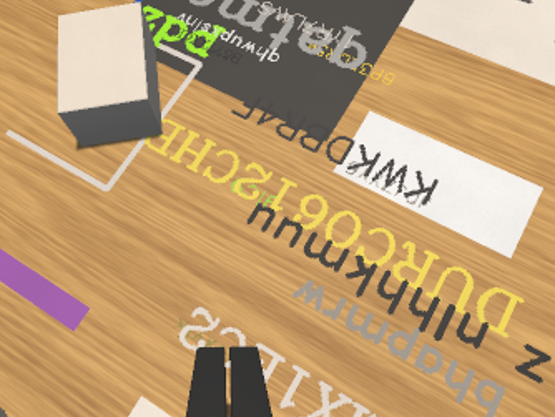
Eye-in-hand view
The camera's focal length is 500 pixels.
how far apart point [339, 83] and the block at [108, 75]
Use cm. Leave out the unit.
8.6

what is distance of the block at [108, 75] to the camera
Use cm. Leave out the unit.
17.2

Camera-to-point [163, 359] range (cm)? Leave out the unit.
15.8

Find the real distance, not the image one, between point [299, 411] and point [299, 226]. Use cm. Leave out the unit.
6.0

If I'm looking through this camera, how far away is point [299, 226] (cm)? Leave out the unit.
17.5

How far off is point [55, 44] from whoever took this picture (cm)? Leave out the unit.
20.7

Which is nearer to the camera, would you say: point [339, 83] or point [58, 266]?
point [58, 266]

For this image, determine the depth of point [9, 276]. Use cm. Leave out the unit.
16.9

